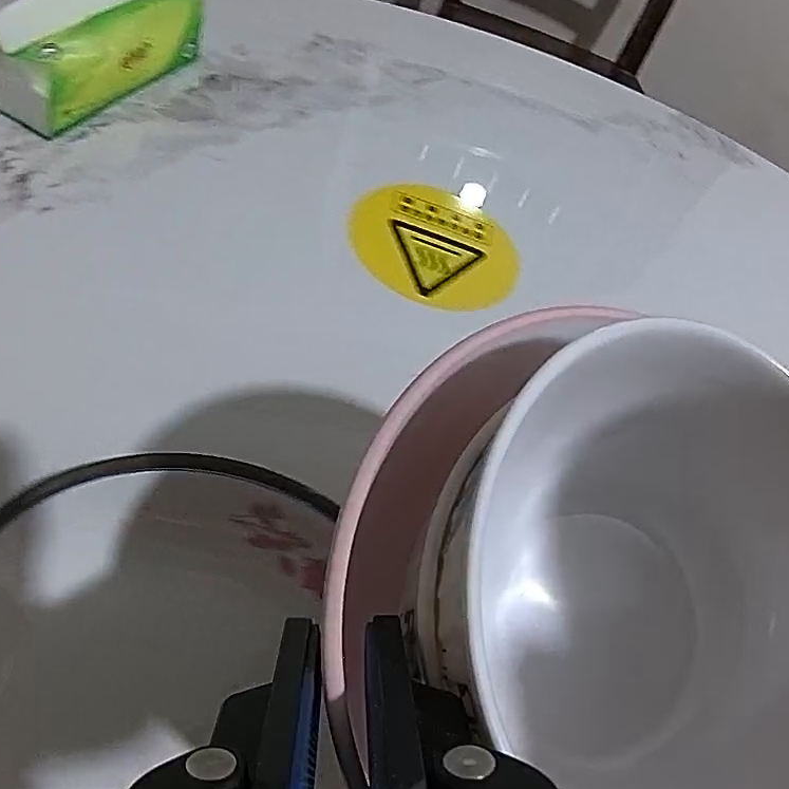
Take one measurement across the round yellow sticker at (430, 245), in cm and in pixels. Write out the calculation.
Real span: about 10.0 cm
Edge pixels: (353, 207), (513, 286)
Span in the image = sqrt((513 - 353)^2 + (286 - 207)^2) = 178 px
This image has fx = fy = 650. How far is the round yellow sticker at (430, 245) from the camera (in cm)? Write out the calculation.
Depth = focal length * real span / span in the image = 650 * 10.0 / 178 = 36.5 cm
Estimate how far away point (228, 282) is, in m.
0.305
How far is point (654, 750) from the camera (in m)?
0.146
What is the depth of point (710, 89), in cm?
97.4
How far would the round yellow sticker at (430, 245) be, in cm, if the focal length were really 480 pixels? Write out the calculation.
Depth = focal length * real span / span in the image = 480 * 10.0 / 178 = 27.0 cm
